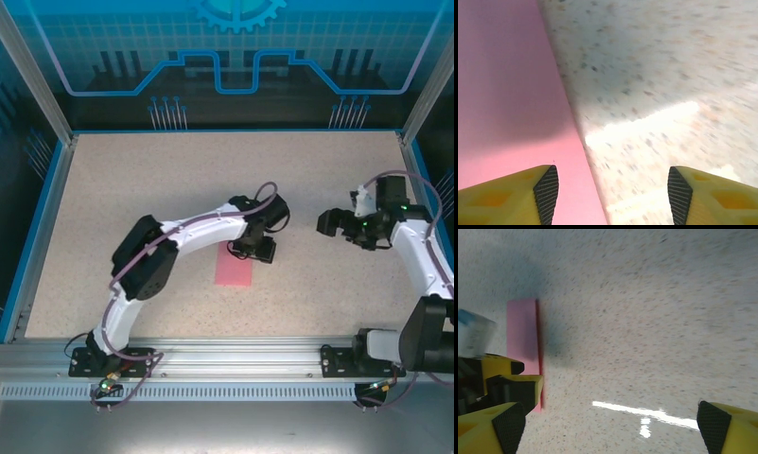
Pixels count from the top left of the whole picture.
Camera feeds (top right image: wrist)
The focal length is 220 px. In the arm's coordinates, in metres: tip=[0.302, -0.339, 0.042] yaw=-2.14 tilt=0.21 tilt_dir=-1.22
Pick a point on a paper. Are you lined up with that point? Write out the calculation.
Paper: pixel (493, 85)
Going straight down, the gripper lands at: (605, 138)
Offset right in the picture ~ -0.056 m
Offset up in the picture ~ 0.033 m
Picture right, in the arm's axes = (cos(yaw), sin(yaw)) = (cos(-2.14), sin(-2.14)) = (-0.539, -0.842)
Picture up, in the arm's axes = (-sin(yaw), cos(yaw)) = (0.842, -0.539)
Move = offset right * picture right + offset up * picture up = -0.056 * (-0.539, -0.842) + 0.033 * (0.842, -0.539) = (0.058, 0.029) m
Goal = tip + move = (0.302, -0.339) + (0.058, 0.029) = (0.360, -0.310) m
Length of the move = sqrt(0.058**2 + 0.029**2) = 0.065 m
Lined up (within 0.02 m)? 0.065 >= 0.02, so no
